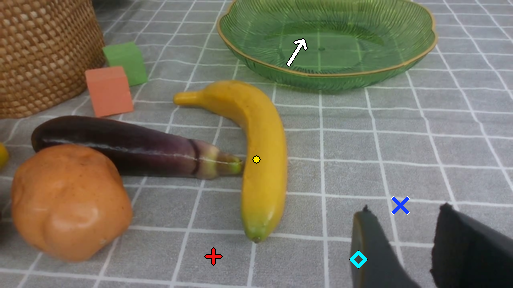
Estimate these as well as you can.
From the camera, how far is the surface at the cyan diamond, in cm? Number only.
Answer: 9
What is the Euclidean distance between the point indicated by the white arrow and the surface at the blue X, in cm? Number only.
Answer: 27
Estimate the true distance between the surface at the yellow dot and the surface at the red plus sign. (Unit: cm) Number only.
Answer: 7
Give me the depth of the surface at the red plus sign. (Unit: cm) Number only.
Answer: 25
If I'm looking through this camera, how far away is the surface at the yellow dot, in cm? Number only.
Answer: 26
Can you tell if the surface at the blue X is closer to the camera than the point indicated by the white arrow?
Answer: yep
